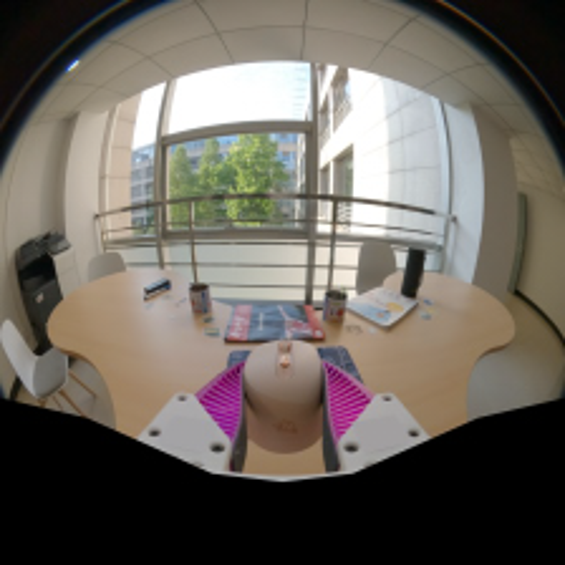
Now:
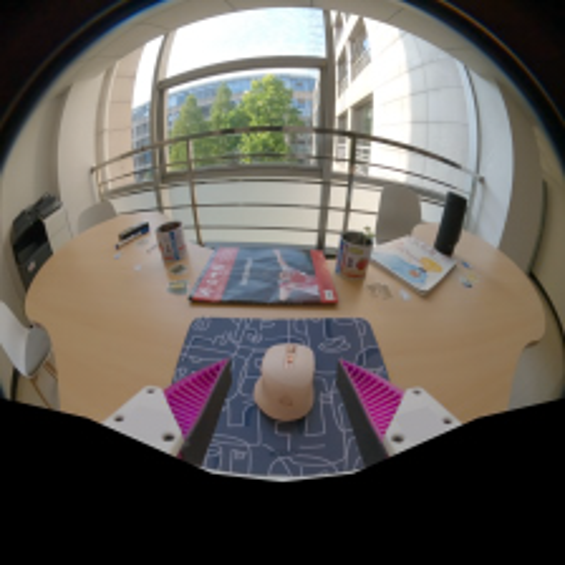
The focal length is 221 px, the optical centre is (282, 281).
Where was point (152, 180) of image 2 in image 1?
[154, 236]
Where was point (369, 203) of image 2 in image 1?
[350, 258]
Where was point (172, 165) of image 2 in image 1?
[173, 223]
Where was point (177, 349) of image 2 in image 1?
[223, 370]
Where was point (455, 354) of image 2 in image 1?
[411, 363]
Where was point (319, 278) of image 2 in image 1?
[311, 324]
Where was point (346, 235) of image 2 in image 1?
[328, 293]
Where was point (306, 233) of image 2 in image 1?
[295, 289]
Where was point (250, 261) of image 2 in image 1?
[262, 314]
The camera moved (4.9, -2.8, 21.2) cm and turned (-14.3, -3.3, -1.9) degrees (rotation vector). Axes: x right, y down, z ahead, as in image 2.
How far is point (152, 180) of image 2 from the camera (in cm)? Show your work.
Same point in image 1: (154, 236)
Lens distortion: too large to triangulate
Depth ≈ 173.9 cm
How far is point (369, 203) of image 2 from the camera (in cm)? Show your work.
Same point in image 1: (350, 258)
Lens distortion: too large to triangulate
Depth ≈ 166.6 cm
